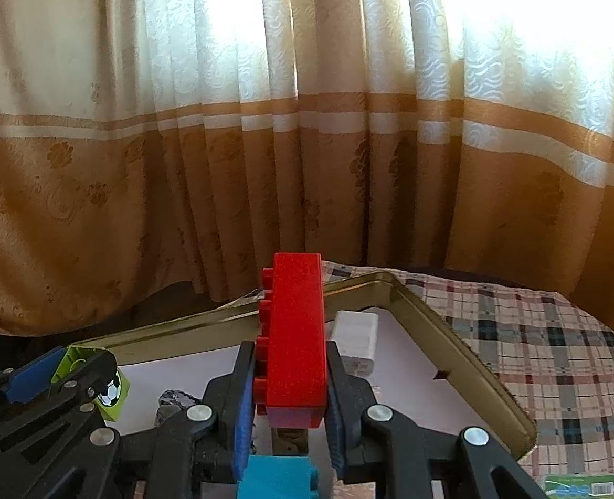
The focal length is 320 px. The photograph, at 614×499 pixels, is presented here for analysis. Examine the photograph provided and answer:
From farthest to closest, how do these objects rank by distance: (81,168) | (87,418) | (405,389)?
1. (81,168)
2. (405,389)
3. (87,418)

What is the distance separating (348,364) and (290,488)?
11.0 centimetres

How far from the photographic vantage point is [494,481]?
0.165 feet

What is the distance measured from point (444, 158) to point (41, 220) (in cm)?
98.5

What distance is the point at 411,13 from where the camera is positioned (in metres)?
0.352

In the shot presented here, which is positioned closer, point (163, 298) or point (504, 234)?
point (504, 234)

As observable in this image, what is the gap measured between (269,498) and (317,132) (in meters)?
0.534

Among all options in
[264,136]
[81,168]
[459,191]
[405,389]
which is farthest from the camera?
[81,168]

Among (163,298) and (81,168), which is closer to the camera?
(81,168)

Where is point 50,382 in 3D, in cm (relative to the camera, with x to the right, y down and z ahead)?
(-14.9, 7.6, 13.2)

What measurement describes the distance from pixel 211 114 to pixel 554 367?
0.830 meters

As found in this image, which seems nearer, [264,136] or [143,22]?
[264,136]

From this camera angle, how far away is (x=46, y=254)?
0.719 meters

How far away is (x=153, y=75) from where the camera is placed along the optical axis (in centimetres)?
86.6

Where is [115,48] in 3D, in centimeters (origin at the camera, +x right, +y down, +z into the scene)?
(-61.3, -68.2, 77.5)

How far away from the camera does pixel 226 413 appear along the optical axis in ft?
0.244

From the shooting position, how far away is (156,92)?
2.923 feet

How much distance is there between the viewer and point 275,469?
14.2 cm

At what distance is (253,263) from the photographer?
92.6 centimetres

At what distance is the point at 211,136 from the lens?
0.768m

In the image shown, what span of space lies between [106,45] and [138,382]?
108.5 cm

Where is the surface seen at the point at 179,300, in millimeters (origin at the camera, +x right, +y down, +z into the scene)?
(-511, 201, 1212)

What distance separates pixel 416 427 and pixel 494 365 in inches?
8.92
